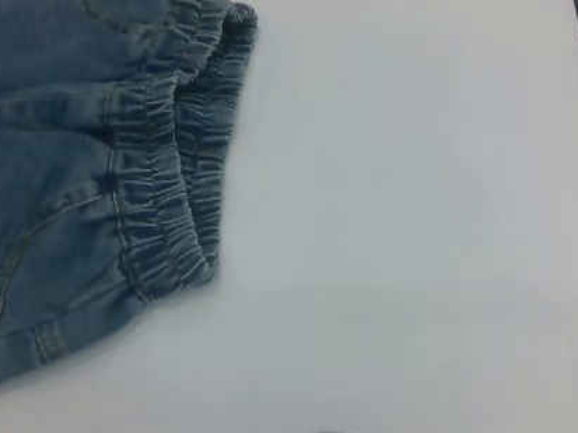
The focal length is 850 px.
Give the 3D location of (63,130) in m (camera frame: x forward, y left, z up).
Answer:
(0.508, 0.134, 0.051)

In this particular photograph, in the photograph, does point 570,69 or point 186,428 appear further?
point 570,69

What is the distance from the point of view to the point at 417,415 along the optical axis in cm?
41.7

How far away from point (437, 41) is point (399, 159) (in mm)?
103

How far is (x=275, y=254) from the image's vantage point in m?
0.472

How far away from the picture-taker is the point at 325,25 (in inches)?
22.73

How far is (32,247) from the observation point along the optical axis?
46.5 cm

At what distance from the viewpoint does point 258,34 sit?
1.880ft

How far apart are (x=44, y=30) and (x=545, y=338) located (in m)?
0.361

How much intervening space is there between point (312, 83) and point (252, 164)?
7.5 cm

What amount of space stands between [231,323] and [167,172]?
0.329 feet

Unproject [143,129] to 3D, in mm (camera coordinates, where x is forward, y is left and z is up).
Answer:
(504, 86, 52)

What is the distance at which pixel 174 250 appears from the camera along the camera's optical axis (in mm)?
460

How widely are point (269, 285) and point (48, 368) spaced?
123 mm

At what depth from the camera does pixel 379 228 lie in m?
0.482

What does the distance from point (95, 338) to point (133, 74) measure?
17.9 centimetres

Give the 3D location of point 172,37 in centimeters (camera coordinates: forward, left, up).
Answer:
(54.4, 7.3, 11.3)

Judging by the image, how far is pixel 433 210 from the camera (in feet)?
1.606

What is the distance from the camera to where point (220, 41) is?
548mm

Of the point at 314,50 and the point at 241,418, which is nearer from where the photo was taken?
the point at 241,418
